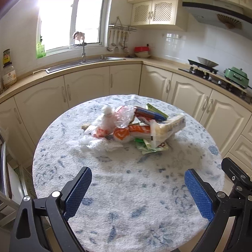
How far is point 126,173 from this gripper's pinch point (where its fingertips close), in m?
0.13

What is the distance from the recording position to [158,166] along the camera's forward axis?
10.04 inches

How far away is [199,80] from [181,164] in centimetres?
88.1

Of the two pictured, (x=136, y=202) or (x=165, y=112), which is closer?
(x=136, y=202)

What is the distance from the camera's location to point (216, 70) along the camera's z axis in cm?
85.2

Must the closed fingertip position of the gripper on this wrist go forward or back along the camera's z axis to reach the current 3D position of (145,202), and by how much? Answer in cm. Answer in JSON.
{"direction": "forward", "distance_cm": 6.0}

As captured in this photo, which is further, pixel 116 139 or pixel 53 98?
pixel 53 98

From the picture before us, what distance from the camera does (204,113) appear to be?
2.962ft

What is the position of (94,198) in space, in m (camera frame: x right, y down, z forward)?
(-0.063, 0.134, 0.192)

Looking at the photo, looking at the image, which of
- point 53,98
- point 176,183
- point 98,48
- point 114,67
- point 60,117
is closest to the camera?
point 176,183

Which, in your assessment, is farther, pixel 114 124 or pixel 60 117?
pixel 60 117

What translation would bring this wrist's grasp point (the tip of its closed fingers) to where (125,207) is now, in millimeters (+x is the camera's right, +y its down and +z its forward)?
(-16, 100, 52)

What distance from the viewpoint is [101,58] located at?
131.8 cm

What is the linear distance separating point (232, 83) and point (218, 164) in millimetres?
886

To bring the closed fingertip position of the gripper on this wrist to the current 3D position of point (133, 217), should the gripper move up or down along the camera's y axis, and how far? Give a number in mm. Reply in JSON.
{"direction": "down", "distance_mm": 111}

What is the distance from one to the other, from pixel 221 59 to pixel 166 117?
1.39m

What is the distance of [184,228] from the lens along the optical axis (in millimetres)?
135

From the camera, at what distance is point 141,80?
1.33 metres

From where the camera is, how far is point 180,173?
0.24 meters

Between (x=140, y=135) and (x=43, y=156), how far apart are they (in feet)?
0.87

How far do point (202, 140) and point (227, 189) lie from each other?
3.465ft

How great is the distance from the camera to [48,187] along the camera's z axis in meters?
0.19

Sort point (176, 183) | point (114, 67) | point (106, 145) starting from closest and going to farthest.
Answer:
point (176, 183) → point (106, 145) → point (114, 67)

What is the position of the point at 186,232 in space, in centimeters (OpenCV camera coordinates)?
(10.2, 18.8, 12.8)

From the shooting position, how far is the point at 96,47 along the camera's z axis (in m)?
1.30

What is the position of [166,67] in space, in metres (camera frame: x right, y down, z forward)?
(0.377, -0.575, 1.015)

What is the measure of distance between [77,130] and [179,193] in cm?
31.9
